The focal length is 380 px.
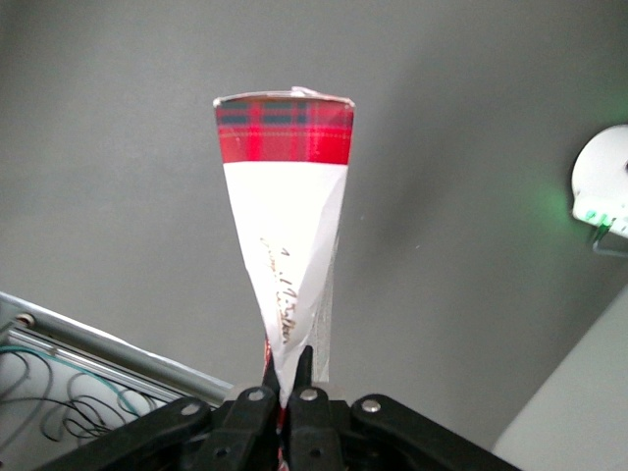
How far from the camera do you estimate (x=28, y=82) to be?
1.723ft

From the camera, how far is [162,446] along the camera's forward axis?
9.7 cm

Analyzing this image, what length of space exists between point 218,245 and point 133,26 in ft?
1.089

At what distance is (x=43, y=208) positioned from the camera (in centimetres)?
57.7

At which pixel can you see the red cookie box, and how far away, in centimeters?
[285, 245], 12.9 centimeters

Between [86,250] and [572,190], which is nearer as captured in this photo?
[86,250]

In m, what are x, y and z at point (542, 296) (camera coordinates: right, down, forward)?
(0.435, 0.108, 0.731)

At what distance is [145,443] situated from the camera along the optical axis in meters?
0.094

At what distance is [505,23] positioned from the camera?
56.9 centimetres

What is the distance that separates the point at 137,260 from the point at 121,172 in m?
0.143

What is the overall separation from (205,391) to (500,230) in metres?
0.622

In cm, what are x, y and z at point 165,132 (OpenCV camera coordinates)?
(-22.5, -16.0, 56.3)

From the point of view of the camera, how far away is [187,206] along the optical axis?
600mm

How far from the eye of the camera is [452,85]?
0.589 m

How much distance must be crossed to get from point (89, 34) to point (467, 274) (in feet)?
2.303

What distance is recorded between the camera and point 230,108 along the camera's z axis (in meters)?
0.130

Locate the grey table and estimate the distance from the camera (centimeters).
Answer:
(471, 196), 65.1 centimeters

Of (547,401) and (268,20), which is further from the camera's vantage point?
(547,401)

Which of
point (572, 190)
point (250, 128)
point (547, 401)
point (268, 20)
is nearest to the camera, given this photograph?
point (250, 128)
